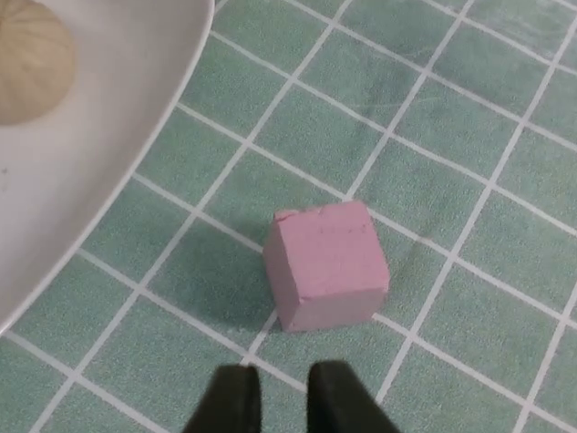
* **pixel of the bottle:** not found
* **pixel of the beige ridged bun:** (4, 56)
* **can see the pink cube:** yes
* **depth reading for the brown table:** brown table not found
